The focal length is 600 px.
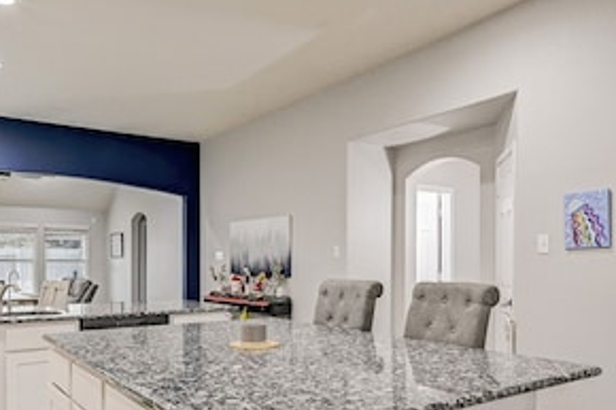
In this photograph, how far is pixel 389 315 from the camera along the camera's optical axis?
5.56 meters

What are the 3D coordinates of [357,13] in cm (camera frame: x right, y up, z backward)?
(33, 124, -427)

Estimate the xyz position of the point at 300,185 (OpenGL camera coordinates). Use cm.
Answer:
(-8, 16, -610)

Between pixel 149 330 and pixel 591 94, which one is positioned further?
pixel 591 94

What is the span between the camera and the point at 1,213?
1038 centimetres

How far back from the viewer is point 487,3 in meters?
4.14

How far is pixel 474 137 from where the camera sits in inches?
205

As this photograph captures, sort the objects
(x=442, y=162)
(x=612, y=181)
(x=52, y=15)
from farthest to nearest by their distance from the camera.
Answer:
(x=442, y=162) > (x=52, y=15) > (x=612, y=181)

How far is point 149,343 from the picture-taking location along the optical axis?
244cm

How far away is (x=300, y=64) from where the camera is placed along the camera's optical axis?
5.21 metres

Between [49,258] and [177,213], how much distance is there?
4174mm

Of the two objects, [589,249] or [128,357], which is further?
[589,249]

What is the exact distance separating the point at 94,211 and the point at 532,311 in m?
9.29

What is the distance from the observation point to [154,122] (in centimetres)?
687

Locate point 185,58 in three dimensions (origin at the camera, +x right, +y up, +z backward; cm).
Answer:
(-98, 113, -499)

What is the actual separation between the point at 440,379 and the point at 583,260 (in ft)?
7.75

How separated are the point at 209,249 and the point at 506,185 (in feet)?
13.5

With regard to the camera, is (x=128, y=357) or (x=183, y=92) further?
(x=183, y=92)

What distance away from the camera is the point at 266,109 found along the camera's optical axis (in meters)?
6.51

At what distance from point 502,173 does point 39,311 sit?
3.47 m

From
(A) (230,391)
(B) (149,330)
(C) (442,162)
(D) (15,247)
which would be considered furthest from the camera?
(D) (15,247)

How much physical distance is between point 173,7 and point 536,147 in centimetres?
251

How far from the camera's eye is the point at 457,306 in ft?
8.21
